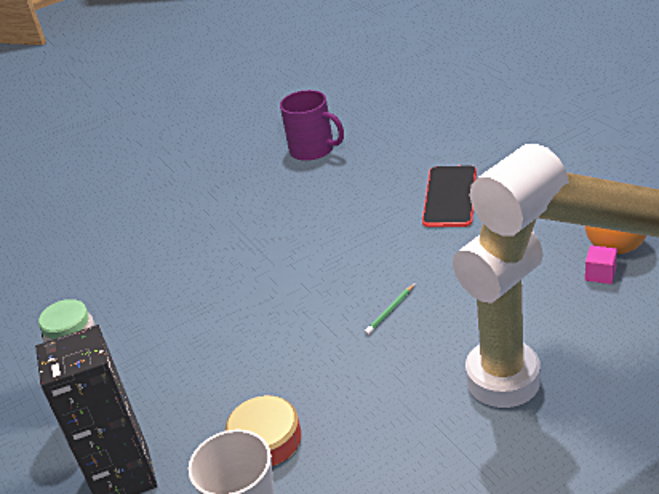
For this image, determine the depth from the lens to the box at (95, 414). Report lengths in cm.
96.3

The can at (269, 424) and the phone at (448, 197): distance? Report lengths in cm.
50.6

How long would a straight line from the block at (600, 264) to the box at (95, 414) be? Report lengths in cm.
65.3

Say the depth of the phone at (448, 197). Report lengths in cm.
139.9

